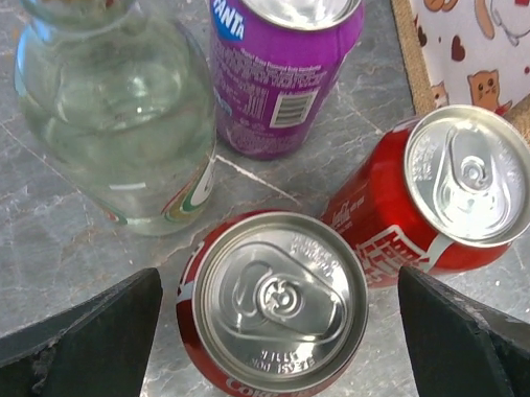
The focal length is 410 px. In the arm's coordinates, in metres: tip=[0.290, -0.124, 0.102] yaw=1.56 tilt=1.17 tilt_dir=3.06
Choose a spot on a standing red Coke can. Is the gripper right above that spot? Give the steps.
Standing red Coke can: pixel (278, 308)
Where the gripper would land: (277, 276)
Gap right in the picture ≈ -0.004 m
Gap up in the picture ≈ -0.013 m
Picture right, in the arm's axes = (cos(yaw), sin(yaw)) = (cos(1.56), sin(1.56)) = (0.011, 1.000)
Picture up, in the arm's axes = (-sin(yaw), cos(yaw)) = (-1.000, 0.011)
Move = gap right × picture right + gap up × picture up = -0.004 × (0.011, 1.000) + (-0.013) × (-1.000, 0.011) = (0.013, -0.004) m
Target = tip + move = (0.290, -0.124) + (0.013, -0.004) = (0.303, -0.128) m
Length of the move = √(0.013² + (-0.004)²) = 0.014 m
Lined up (within 0.02 m)? 0.014 < 0.02, so yes
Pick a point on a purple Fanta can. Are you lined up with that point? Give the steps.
Purple Fanta can: pixel (283, 57)
Where the gripper would land: (277, 276)
Gap right in the picture ≈ 0.000 m
Gap up in the picture ≈ 0.082 m
Picture right, in the arm's axes = (cos(yaw), sin(yaw)) = (cos(1.56), sin(1.56)) = (0.011, 1.000)
Picture up, in the arm's axes = (-sin(yaw), cos(yaw)) = (-1.000, 0.011)
Move = gap right × picture right + gap up × picture up = 0.000 × (0.011, 1.000) + 0.082 × (-1.000, 0.011) = (-0.082, 0.001) m
Target = tip + move = (0.290, -0.124) + (-0.082, 0.001) = (0.208, -0.123) m
Length of the move = √((-0.082)² + 0.001²) = 0.082 m
Lined up (within 0.02 m)? 0.082 ≥ 0.02, so no
